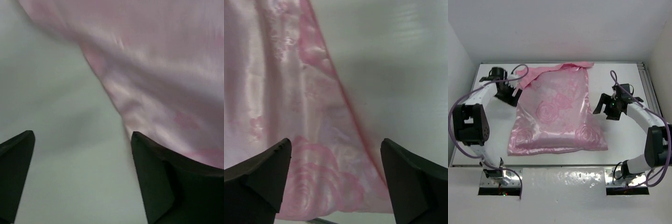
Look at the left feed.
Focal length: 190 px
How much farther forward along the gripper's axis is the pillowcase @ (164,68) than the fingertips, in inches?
3 inches.
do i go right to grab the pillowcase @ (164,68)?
Yes.
